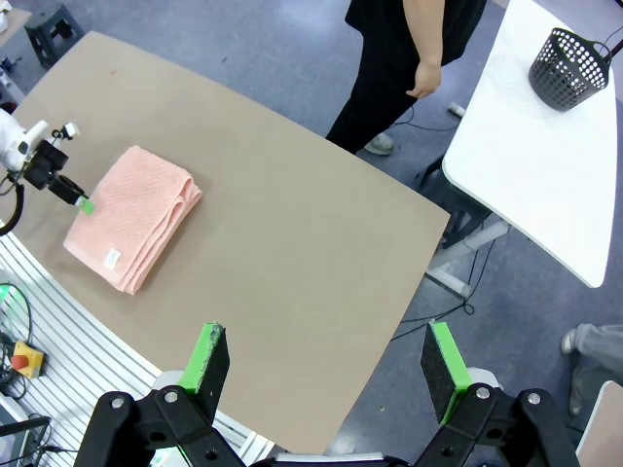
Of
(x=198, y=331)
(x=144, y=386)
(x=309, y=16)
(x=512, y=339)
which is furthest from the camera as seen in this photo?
(x=309, y=16)

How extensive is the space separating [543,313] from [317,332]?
163.9 centimetres

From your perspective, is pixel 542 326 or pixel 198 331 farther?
pixel 542 326

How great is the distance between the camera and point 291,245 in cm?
69.5

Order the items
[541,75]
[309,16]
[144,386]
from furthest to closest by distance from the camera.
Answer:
[309,16] > [541,75] > [144,386]

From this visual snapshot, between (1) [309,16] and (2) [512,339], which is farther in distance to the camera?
(1) [309,16]

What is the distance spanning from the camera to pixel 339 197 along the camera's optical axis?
73.2 cm

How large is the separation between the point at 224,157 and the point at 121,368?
55.7cm

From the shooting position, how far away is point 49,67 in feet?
5.820

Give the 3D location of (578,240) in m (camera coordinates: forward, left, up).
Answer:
(0.786, -0.742, -0.003)

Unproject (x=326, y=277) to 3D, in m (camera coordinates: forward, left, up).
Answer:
(0.685, -0.026, -0.074)

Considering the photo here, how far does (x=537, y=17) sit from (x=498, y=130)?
0.823 meters

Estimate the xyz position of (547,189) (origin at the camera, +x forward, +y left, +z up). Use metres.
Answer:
(0.816, -0.649, 0.140)

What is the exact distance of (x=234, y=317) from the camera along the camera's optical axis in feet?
2.125

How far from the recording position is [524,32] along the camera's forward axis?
1.012 metres

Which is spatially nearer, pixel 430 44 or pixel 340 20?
pixel 430 44

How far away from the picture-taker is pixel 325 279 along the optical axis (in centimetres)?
68.4

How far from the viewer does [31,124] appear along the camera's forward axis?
28.21 inches

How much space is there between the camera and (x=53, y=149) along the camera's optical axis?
1.747ft

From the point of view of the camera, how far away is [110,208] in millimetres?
620

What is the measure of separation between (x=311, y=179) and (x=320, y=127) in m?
1.140

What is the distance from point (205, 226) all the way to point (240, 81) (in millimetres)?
1441

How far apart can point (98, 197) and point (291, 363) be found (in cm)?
51.0
